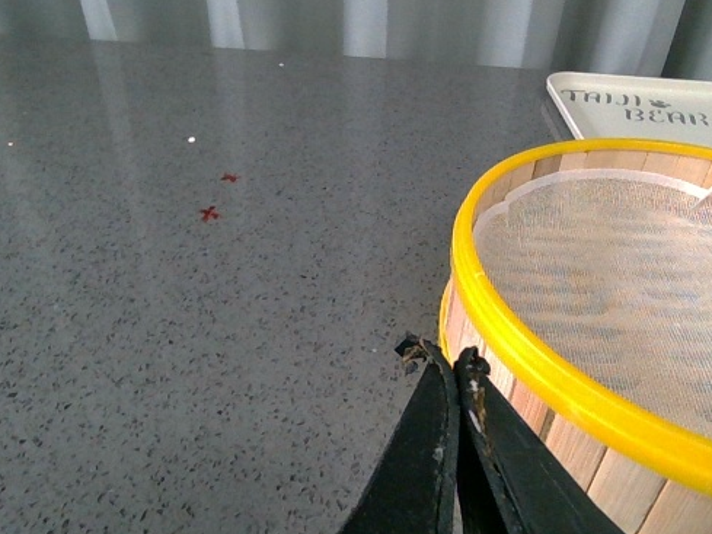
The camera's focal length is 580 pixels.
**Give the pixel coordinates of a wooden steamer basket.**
609,408

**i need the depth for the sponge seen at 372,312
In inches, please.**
I can't see the sponge here.

